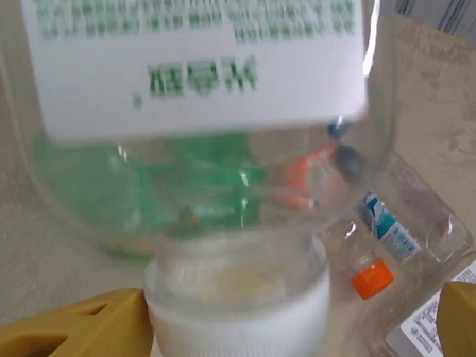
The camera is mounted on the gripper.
[request] If the arm is centered on the white label @ [180, 15] and needs to be centered on the bottle @ [406, 350], does it move right or left in the camera view? Answer in JSON.
[reply] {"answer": "right"}
[request] Knock the white label @ [180, 15] into the bottle @ [406, 350]: which way does the bottle @ [406, 350] go on camera, right or left? Answer in JSON.
[reply] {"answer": "right"}
[request] To focus on the bottle @ [406, 350] instead of the white label @ [180, 15], should a photographer set the lens farther or nearer? Answer in JSON.
[reply] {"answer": "farther"}
